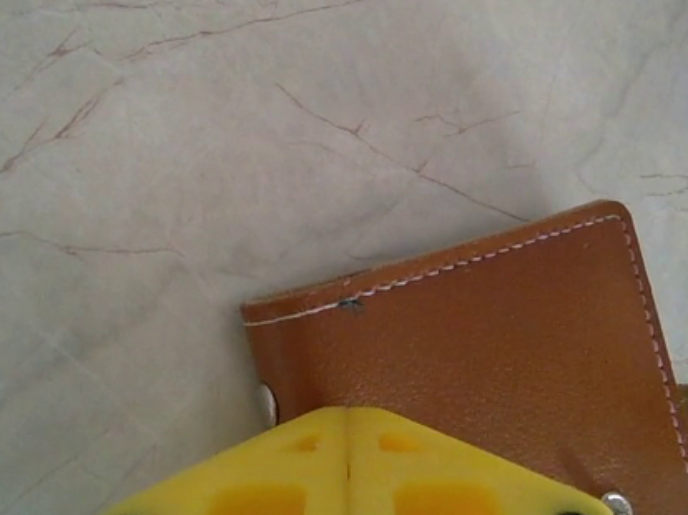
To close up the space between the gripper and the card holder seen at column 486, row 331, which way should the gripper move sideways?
Right.
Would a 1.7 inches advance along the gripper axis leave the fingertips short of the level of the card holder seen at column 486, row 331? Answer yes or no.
No.
